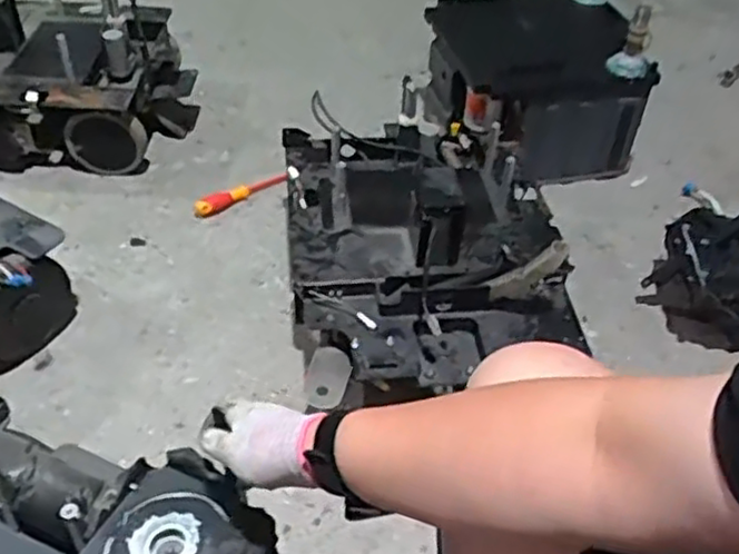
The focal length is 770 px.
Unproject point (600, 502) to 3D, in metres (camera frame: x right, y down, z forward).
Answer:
(0.129, 0.126, 0.426)

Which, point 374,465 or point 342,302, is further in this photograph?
point 342,302

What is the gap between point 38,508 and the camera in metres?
0.771

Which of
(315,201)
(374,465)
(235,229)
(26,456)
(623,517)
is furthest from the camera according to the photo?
(235,229)

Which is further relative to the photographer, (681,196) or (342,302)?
(681,196)

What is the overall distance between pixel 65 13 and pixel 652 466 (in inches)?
57.64

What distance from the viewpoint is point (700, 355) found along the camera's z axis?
1.248 m

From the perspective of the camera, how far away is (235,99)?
1.614 m

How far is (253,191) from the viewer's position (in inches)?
57.63

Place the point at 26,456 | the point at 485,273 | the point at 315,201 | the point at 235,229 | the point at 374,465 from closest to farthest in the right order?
the point at 374,465, the point at 26,456, the point at 485,273, the point at 315,201, the point at 235,229

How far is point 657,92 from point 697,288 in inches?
18.97

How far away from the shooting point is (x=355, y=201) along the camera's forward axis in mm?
1204

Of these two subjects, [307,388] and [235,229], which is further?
[235,229]

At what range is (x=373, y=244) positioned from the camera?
3.748ft

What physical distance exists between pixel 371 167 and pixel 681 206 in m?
0.658

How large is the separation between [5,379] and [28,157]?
0.479 meters

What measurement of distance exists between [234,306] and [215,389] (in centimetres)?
16.5

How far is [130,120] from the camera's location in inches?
55.85

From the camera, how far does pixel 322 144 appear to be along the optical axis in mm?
1276

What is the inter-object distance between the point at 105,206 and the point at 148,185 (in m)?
0.086

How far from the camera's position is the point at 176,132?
4.992 ft

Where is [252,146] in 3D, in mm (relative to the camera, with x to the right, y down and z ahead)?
(-240, -267, 1586)

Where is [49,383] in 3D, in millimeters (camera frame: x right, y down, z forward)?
(-476, 158, 1167)
